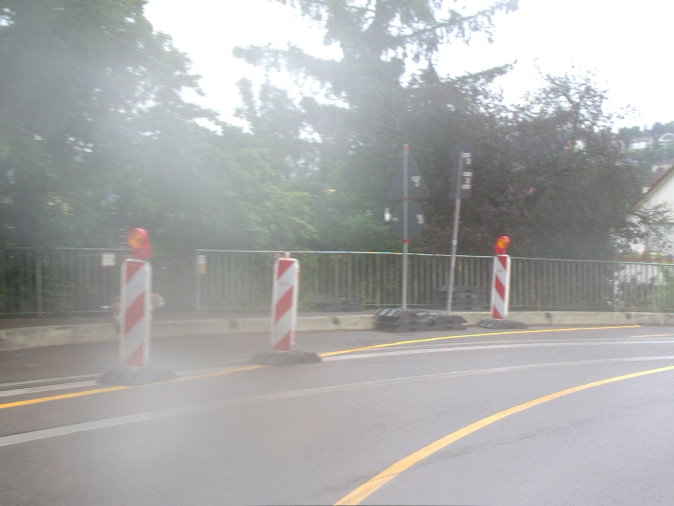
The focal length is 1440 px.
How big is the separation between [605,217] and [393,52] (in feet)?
30.4

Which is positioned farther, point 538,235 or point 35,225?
point 538,235

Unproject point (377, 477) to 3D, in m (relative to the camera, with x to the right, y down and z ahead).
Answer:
(0.26, 1.43, 9.29)

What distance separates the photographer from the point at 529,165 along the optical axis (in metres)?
27.3

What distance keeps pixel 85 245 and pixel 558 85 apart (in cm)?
1127

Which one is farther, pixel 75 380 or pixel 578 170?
pixel 578 170

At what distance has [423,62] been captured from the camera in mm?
35476

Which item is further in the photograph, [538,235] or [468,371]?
[538,235]

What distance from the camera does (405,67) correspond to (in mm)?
36025

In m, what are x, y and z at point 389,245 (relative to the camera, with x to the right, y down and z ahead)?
(1.05, -0.16, 28.86)

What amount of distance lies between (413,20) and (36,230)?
15.9 m

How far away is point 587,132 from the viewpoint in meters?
28.3

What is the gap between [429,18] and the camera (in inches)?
1302

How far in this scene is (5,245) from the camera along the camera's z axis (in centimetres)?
1983

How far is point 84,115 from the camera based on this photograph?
17.7m

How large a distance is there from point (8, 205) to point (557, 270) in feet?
46.0

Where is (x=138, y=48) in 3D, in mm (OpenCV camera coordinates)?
(-2741, -2810, 20013)

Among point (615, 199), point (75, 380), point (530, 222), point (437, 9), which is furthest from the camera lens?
point (437, 9)

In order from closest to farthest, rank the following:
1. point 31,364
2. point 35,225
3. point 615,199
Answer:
point 31,364 < point 35,225 < point 615,199

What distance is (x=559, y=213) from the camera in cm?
2796

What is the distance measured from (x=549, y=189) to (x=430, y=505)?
20403 millimetres

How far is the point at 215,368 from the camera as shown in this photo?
51.4ft

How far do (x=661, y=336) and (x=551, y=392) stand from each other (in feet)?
30.7
